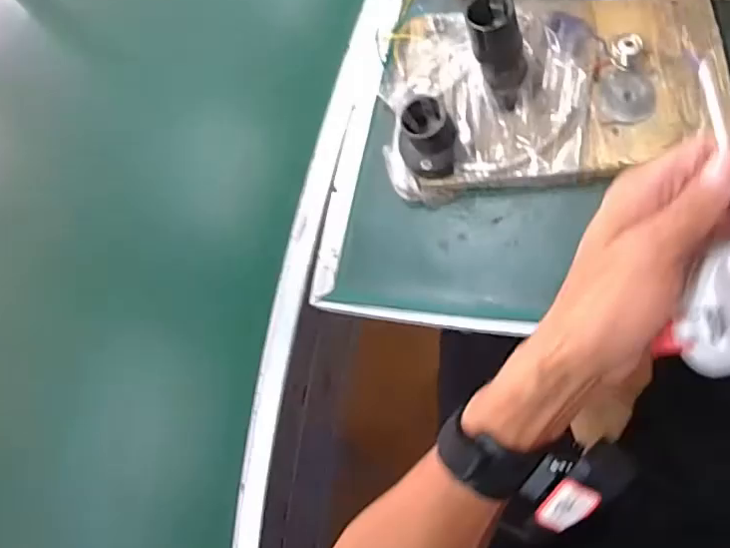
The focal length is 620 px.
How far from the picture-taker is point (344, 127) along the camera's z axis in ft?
1.79

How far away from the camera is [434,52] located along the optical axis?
0.49 m

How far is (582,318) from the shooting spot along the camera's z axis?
254 mm

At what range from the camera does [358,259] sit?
1.626ft

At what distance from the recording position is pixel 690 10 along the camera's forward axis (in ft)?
1.38
